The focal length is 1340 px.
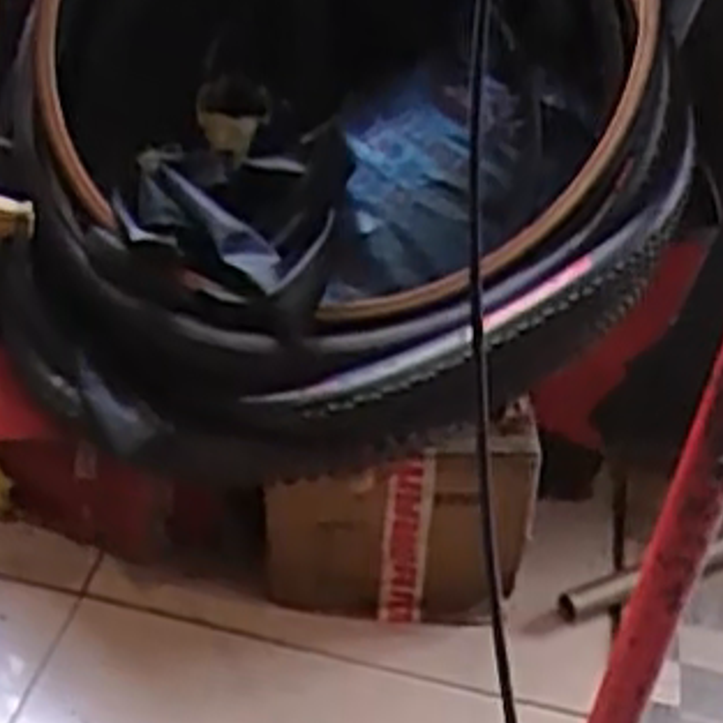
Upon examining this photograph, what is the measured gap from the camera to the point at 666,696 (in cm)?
142.1

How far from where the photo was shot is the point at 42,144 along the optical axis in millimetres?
1449

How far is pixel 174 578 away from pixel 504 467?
1.298 feet

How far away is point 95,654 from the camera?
1.419 m

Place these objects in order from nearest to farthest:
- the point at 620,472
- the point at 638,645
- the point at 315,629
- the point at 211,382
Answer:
the point at 638,645, the point at 211,382, the point at 315,629, the point at 620,472

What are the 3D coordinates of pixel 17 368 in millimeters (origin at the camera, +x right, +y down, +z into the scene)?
(-369, 7, 1442)

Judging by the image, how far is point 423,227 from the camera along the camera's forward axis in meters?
1.369

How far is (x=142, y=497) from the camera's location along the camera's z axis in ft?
4.734

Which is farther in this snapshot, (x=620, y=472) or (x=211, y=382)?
(x=620, y=472)

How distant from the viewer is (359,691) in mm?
1411

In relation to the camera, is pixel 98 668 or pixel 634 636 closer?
pixel 634 636

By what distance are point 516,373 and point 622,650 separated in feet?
1.317

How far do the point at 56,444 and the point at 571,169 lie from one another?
614 mm

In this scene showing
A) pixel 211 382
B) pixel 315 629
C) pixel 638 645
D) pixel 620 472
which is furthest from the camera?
pixel 620 472

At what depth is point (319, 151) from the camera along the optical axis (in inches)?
55.43

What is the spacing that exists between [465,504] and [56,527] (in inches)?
19.18

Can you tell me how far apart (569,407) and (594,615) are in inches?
9.21

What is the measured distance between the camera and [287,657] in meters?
1.437

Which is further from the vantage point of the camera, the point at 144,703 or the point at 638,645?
the point at 144,703

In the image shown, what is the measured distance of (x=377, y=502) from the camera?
4.579ft

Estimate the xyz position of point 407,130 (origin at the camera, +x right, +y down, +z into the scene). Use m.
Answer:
(0.049, -0.244, 1.417)

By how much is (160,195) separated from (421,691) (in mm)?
586

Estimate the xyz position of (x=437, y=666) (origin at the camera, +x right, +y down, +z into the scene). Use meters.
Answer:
(0.082, 0.329, 1.459)
